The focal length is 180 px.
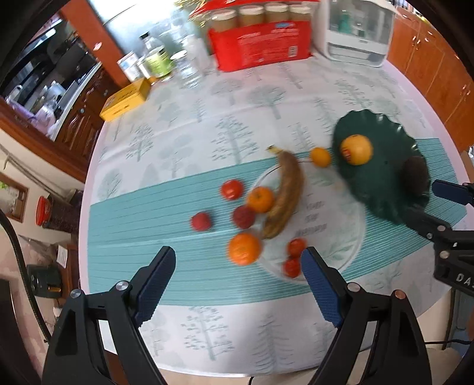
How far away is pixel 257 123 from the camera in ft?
1.128

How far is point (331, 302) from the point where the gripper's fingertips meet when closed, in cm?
7.9

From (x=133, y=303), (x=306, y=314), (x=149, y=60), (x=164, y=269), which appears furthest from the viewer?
(x=149, y=60)

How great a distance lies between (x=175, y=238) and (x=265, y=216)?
15.7cm

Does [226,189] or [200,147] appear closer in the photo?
[226,189]

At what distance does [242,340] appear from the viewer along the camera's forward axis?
223 mm

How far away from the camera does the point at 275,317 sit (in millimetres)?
228

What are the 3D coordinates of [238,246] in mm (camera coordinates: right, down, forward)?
(4, 61, 240)

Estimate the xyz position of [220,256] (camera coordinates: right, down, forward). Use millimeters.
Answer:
(-24, 87, 275)

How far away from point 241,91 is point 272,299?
439mm

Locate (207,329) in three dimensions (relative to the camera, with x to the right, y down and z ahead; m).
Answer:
(-0.046, 0.207, 0.238)

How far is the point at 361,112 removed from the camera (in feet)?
0.921

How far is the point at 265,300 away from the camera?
240 millimetres

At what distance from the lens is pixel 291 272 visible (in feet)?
0.752

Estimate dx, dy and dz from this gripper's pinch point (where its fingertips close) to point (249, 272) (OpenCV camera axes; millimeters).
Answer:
(20, 73, 128)

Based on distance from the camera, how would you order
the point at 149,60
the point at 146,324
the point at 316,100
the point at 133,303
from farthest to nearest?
the point at 149,60 → the point at 316,100 → the point at 146,324 → the point at 133,303

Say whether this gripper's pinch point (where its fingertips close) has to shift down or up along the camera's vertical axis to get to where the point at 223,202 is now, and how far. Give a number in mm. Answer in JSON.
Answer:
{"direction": "up", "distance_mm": 32}

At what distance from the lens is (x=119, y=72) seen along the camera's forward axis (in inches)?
17.71

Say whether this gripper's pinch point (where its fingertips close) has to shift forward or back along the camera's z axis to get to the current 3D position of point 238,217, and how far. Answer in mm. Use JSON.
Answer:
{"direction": "forward", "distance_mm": 132}

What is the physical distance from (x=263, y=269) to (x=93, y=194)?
0.466 meters

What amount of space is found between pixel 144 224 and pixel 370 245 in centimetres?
40.7

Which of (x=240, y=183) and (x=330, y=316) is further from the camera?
(x=240, y=183)

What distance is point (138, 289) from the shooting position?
0.069 m

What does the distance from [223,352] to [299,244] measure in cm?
21.4

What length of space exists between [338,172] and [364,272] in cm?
17.5

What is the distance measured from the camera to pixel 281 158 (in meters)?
0.280

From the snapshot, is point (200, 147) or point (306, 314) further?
point (200, 147)
